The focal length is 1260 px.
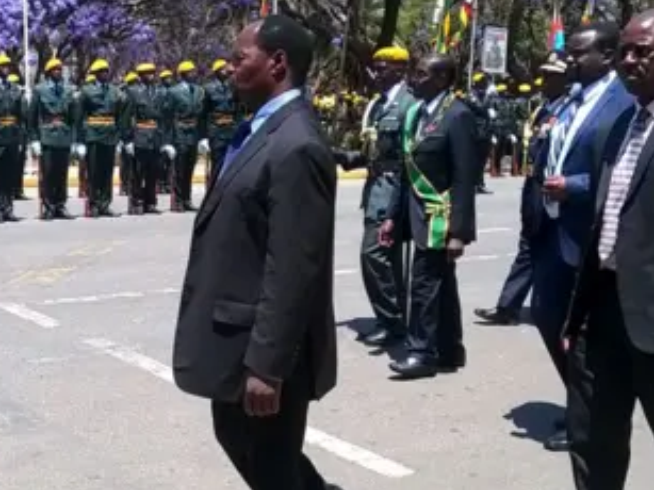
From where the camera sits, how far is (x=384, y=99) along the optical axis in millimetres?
8054

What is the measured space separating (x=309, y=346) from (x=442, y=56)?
3.93 m

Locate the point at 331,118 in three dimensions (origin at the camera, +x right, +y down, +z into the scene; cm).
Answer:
(8, -279, 2782)

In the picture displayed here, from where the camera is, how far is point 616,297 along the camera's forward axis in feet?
14.0

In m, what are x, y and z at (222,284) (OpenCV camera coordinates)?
(-0.31, 0.12, 3.73)

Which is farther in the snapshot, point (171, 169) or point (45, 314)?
point (171, 169)

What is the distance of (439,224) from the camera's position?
733 cm

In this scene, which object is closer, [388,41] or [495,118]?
[495,118]

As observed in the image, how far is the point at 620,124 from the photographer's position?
4.58 m

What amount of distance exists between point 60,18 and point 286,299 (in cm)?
2675

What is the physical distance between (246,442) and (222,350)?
1.16 feet

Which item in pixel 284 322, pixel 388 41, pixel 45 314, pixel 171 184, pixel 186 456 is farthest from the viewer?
pixel 388 41

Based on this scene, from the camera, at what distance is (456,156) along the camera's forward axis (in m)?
7.31

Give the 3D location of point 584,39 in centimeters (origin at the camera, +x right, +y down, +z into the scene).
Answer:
(120, -96, 604)

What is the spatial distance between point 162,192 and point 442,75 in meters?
12.1

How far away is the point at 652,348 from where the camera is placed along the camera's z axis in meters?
4.13

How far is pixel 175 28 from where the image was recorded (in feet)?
98.6

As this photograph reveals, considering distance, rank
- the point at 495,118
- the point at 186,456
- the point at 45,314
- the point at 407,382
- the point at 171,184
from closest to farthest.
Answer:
the point at 186,456
the point at 407,382
the point at 45,314
the point at 171,184
the point at 495,118

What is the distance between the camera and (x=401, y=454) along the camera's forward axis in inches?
234

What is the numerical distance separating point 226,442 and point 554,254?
249 centimetres

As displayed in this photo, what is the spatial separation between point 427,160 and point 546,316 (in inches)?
69.9

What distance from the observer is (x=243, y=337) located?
3709 mm

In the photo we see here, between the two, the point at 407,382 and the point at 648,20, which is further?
the point at 407,382
